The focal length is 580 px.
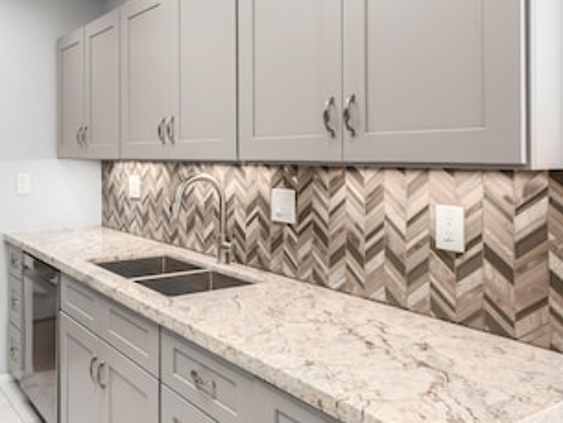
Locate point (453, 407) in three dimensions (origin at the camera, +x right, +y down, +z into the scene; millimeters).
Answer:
(312, 366, 1263)

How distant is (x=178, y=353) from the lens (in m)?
1.78

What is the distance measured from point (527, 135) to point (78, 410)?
2006 mm

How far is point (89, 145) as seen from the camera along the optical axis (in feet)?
9.89

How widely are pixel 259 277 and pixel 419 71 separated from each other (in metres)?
1.13

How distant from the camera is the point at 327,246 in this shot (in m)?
2.16

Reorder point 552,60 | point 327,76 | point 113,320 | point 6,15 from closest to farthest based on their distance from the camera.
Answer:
point 552,60 < point 327,76 < point 113,320 < point 6,15

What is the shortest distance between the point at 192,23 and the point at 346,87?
859 mm

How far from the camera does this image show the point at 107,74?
2.80m

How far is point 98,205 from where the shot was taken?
3579 mm

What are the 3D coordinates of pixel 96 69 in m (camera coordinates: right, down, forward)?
(-0.97, -0.75, 2.90)

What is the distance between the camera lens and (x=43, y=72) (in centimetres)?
328

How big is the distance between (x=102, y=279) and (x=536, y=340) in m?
1.38

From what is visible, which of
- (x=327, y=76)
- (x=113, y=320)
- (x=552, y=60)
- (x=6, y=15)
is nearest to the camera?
(x=552, y=60)

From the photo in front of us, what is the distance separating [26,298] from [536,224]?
2.36m

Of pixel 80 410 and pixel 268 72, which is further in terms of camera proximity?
pixel 80 410

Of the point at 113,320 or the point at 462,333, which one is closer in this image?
the point at 462,333

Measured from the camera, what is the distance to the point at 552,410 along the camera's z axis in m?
1.31

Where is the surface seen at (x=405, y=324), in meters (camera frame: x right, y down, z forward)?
(0.33, 0.31, 1.80)

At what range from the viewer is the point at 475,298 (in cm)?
176

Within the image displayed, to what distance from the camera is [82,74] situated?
3.04 metres

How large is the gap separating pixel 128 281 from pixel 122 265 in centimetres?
53

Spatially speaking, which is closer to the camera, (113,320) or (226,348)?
(226,348)
